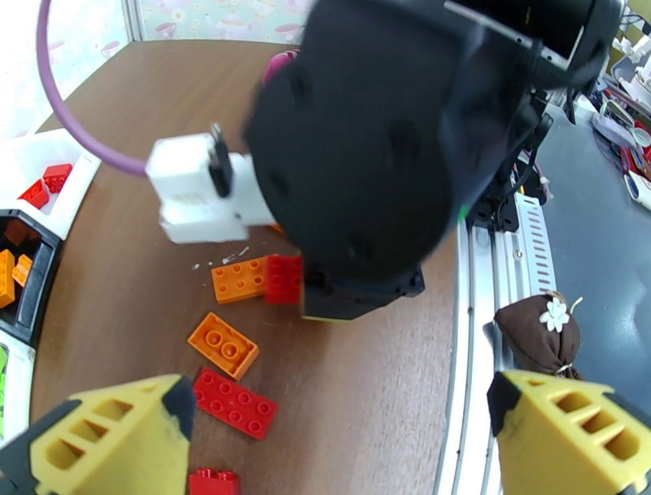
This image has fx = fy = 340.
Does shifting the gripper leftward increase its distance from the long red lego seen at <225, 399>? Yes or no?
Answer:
no
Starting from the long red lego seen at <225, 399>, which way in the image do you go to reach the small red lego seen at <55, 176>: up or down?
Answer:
up
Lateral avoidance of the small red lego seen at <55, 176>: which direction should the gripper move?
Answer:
right
